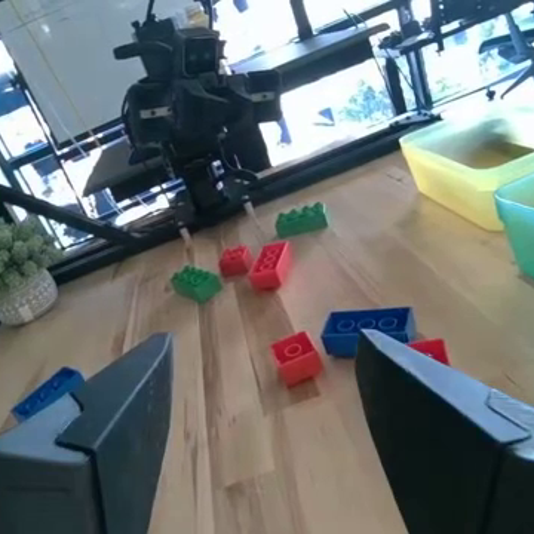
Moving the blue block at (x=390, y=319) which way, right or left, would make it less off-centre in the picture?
left

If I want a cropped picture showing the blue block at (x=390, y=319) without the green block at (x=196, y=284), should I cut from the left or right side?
left

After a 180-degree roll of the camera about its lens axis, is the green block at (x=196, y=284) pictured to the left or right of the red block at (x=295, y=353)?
right

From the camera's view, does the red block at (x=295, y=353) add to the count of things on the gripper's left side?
no

